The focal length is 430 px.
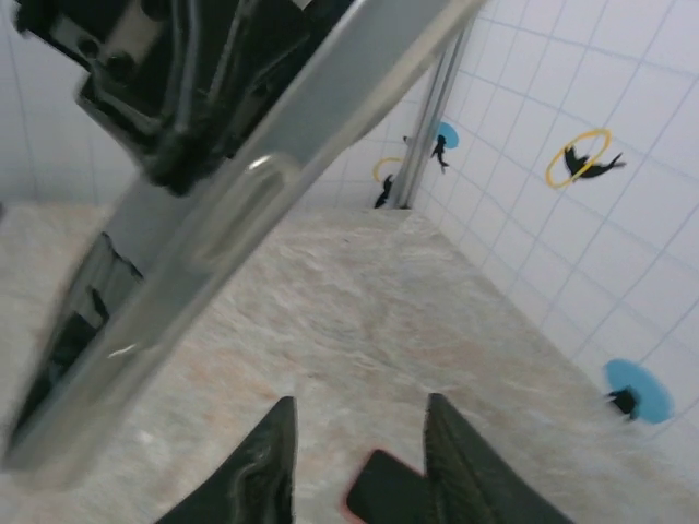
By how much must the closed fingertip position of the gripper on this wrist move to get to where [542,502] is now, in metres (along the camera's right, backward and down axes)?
(0.023, 0.040, -0.003)

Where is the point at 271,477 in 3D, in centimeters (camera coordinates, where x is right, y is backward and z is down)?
(-1.4, -7.1, 3.6)

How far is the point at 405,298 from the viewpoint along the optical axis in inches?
24.98

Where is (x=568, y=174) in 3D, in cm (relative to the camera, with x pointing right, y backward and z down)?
(30.8, -60.9, -12.7)

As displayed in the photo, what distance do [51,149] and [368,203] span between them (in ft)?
1.898

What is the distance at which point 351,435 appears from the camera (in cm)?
42.2

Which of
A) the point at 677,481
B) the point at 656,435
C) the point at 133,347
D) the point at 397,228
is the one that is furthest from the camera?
the point at 397,228

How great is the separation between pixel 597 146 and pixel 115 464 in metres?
0.652

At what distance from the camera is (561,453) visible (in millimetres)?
462

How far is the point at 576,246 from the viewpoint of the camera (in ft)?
1.980

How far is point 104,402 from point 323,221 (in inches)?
27.76

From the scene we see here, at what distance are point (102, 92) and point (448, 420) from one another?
0.415 ft

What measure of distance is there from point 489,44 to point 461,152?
0.611 feet

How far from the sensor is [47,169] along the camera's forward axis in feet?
2.142

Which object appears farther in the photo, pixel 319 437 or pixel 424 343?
pixel 424 343

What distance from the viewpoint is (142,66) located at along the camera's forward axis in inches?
4.92

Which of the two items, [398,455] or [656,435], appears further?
[656,435]

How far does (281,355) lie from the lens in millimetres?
488

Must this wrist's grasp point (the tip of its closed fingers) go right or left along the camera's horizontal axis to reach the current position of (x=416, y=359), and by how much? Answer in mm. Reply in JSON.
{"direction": "right", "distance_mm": 76}

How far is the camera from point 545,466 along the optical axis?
44.3cm

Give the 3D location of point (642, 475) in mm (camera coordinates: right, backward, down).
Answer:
(317, -464, 234)

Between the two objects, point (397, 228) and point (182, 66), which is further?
point (397, 228)

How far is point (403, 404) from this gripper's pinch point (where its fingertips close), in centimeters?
39.7

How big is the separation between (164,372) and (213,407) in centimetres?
6.7

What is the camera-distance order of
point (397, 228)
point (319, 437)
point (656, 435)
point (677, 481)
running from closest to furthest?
point (319, 437)
point (677, 481)
point (656, 435)
point (397, 228)

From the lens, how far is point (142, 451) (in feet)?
1.186

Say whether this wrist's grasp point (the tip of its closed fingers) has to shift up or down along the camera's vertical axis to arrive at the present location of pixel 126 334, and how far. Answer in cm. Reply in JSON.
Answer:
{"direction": "up", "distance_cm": 2.3}
